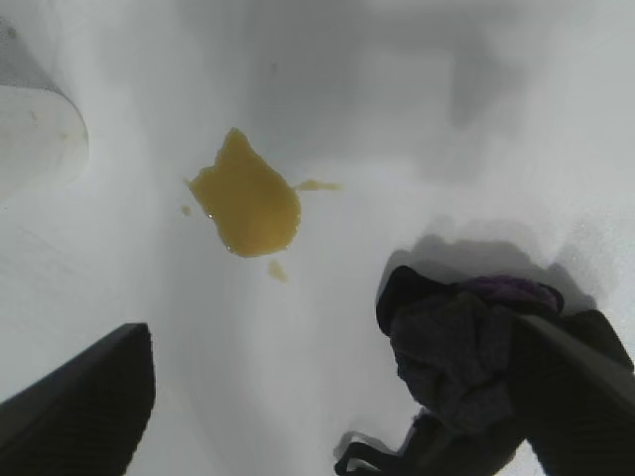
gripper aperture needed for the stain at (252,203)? approximately 5.2 cm
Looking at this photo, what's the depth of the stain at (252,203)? approximately 23.9 cm
